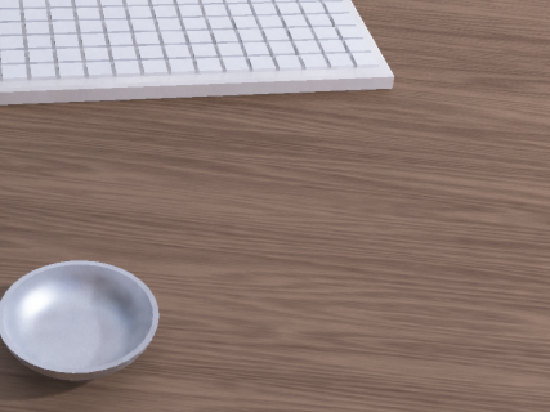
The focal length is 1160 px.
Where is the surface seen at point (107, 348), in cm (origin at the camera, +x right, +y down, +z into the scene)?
(-8.6, 7.3, 59.6)

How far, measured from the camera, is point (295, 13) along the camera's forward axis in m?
0.870

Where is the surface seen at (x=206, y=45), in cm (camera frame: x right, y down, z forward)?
(-4.9, -11.4, 81.9)

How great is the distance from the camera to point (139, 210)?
27.28 inches

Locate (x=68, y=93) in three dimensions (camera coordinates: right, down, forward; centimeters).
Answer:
(-13.8, -7.5, 76.8)

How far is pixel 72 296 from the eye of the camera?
61.8cm

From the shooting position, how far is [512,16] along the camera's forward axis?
0.937m

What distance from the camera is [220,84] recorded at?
79.1 cm

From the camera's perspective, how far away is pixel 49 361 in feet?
1.918

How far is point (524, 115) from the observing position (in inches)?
32.31

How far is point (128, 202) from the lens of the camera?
69.8 cm

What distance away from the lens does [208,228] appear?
2.252ft
